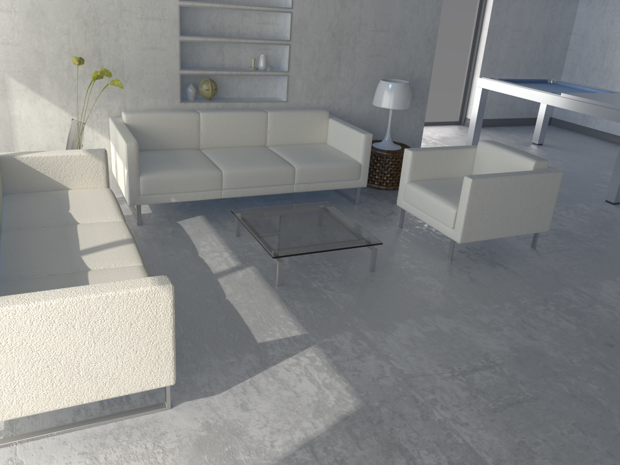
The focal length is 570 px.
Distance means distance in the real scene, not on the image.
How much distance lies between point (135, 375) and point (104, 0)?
3071 millimetres

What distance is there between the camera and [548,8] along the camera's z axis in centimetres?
787

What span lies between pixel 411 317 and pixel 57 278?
1770mm

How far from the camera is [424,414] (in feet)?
7.81

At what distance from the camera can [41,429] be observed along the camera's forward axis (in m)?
2.15

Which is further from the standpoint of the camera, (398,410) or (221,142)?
(221,142)

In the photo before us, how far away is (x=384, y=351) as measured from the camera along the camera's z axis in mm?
2783

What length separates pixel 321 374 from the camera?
102 inches

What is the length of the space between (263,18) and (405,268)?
256 centimetres

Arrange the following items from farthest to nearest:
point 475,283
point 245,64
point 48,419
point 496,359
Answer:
point 245,64
point 475,283
point 496,359
point 48,419

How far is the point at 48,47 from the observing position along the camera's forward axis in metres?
4.08

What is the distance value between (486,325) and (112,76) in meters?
3.20

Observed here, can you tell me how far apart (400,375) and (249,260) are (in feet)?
4.48

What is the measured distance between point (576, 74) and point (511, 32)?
4.14 feet

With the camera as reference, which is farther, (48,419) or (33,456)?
(48,419)

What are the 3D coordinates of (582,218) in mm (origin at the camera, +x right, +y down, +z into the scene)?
(2288, -117, 4819)

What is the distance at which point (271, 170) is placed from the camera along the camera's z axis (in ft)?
13.9

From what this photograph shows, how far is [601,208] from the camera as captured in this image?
5121mm

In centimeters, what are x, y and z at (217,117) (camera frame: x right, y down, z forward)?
(-73, -91, 454)

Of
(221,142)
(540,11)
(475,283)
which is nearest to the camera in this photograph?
(475,283)

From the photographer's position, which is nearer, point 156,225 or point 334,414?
point 334,414

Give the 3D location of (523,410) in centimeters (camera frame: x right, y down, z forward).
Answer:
(91, 76, 245)

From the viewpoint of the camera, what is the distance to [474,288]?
348 cm
